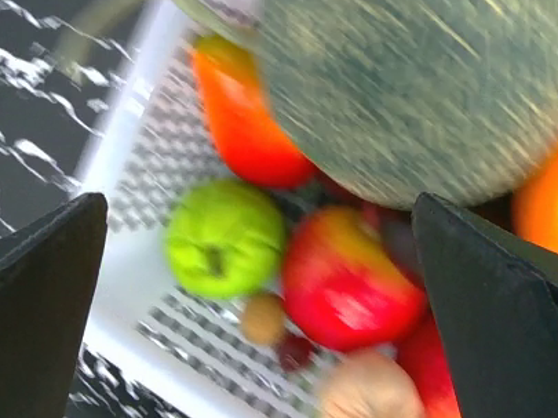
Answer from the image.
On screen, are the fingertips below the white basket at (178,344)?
No.
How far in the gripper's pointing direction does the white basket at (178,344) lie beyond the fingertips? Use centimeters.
Roughly 1.3 cm.
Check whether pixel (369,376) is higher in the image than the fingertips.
No.
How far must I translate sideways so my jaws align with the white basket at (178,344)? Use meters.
Roughly 0.041 m left for the white basket at (178,344).
